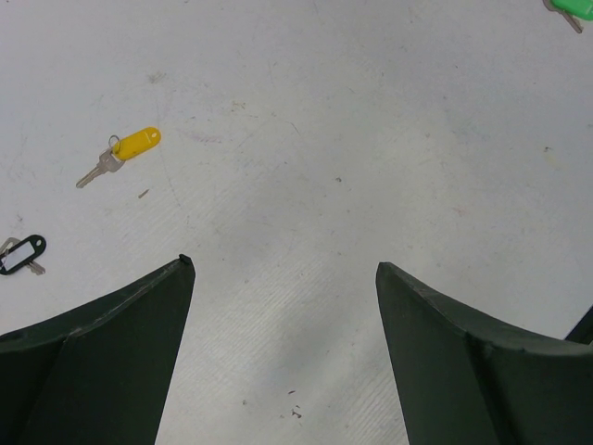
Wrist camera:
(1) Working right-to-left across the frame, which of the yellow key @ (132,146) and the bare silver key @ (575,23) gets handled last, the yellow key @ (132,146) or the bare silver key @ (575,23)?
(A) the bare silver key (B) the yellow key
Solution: B
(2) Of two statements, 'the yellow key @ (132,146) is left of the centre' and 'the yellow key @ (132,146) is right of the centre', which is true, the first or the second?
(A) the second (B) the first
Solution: B
